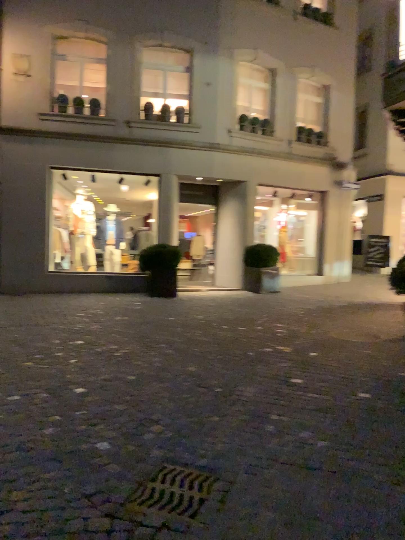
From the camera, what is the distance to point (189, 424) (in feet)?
10.7

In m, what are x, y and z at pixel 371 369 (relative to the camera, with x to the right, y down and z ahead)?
(1.72, 1.07, 4.55)

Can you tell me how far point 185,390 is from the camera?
154 inches

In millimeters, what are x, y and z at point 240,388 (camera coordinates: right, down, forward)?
(347, 1111, 4004)

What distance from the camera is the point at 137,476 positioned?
8.34 feet

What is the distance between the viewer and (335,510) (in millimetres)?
2230

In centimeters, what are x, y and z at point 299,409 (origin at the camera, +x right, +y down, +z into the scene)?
(78, 115, 355)

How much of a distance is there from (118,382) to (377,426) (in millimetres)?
2186

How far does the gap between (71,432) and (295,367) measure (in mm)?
2425

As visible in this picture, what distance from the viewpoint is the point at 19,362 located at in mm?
4324

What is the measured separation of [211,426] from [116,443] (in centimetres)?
70

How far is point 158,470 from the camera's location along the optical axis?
2.62 m

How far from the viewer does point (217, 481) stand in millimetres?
2518

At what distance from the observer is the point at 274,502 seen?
2.31 meters

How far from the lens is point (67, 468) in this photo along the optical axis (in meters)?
2.57
